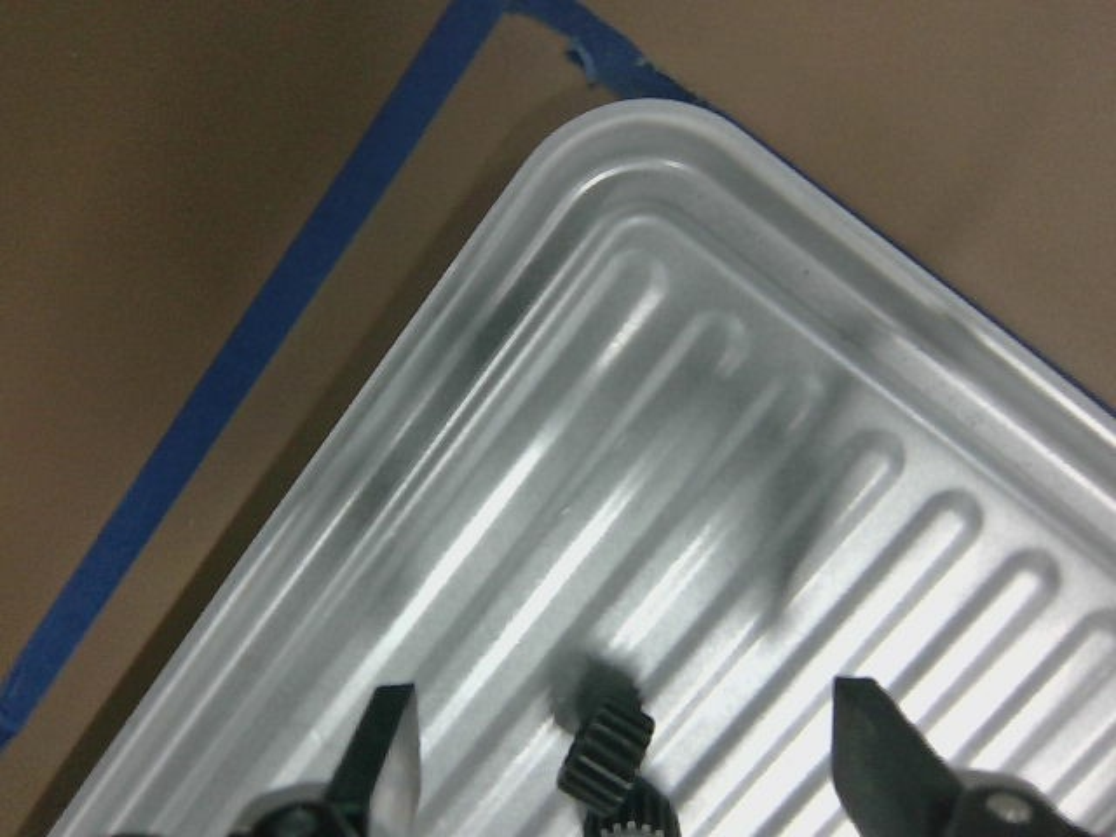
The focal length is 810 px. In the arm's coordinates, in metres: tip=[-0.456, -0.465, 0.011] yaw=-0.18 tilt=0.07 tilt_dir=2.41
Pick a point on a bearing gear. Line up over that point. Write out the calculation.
Bearing gear: pixel (605, 754)
Where the gripper would land: (620, 691)
Error right in the image ≈ -0.003 m
Error up in the image ≈ -0.010 m
Image right, in the arm's axes = (cos(yaw), sin(yaw)) = (cos(-0.18), sin(-0.18)) = (0.984, -0.179)
Image up, in the arm's axes = (-sin(yaw), cos(yaw)) = (0.179, 0.984)
Move = error right × image right + error up × image up = -0.003 × (0.984, -0.179) + (-0.010) × (0.179, 0.984) = (-0.005, -0.009) m
Target = tip + move = (-0.456, -0.465) + (-0.005, -0.009) = (-0.461, -0.474) m
Length of the move = √((-0.005)² + (-0.009)²) = 0.010 m
Lined up before moving (within 0.02 m)? 0.010 < 0.02, so yes
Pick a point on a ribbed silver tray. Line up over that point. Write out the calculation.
Ribbed silver tray: pixel (665, 347)
Where the gripper would land: (620, 691)
Error right in the image ≈ 0.010 m
Error up in the image ≈ 0.072 m
Image right, in the arm's axes = (cos(yaw), sin(yaw)) = (cos(-0.18), sin(-0.18)) = (0.984, -0.179)
Image up, in the arm's axes = (-sin(yaw), cos(yaw)) = (0.179, 0.984)
Move = error right × image right + error up × image up = 0.010 × (0.984, -0.179) + 0.072 × (0.179, 0.984) = (0.023, 0.069) m
Target = tip + move = (-0.456, -0.465) + (0.023, 0.069) = (-0.433, -0.396) m
Length of the move = √(0.023² + 0.069²) = 0.073 m
Lined up before moving (within 0.02 m)? 0.073 ≥ 0.02, so no
